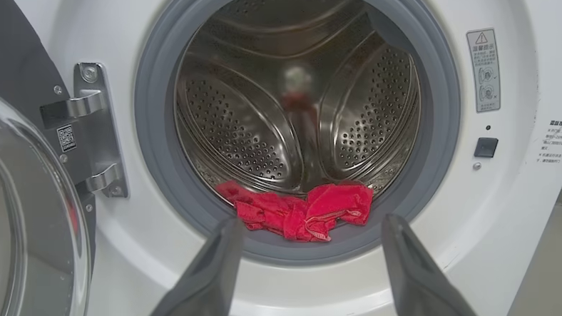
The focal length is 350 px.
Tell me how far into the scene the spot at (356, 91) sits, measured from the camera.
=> Around 69.0 cm.
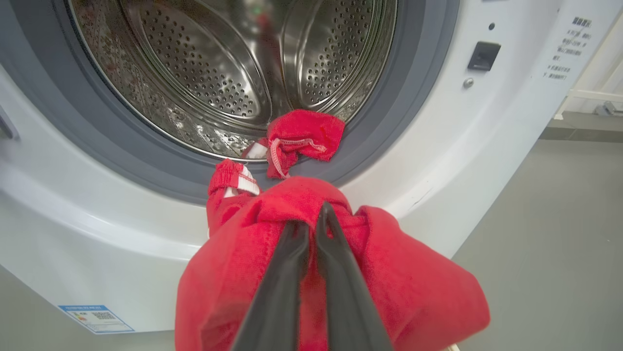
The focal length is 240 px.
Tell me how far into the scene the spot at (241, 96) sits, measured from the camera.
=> Around 52.8 cm.
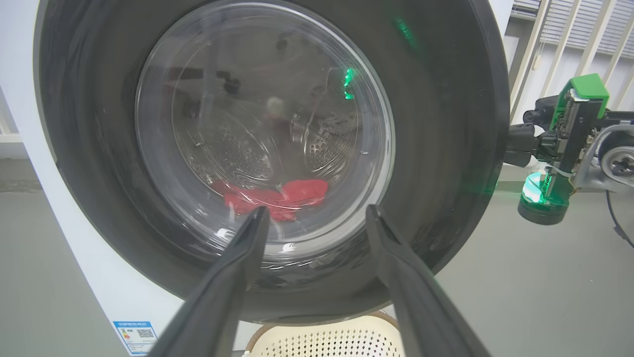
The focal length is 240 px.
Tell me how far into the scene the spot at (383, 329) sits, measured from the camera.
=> Around 46.0 cm.
